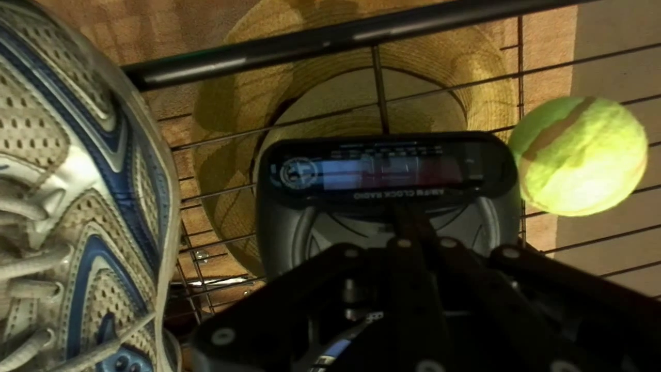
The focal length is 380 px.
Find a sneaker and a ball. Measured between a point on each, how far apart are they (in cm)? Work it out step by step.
Sneaker: pixel (90, 187), depth ≈ 15.7 cm
Ball: pixel (579, 138), depth ≈ 18.4 cm
Difference in the image plane ≈ 22.1 cm
Depth difference = 18.4 − 15.7 = 2.7 cm
Straight-line distance = √(difference in the image plane² + depth difference²) = √(22.1² + 2.7²) = 22.3 cm
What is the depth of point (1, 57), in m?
0.13
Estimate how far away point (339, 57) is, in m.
0.35
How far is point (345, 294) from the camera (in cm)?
12.0
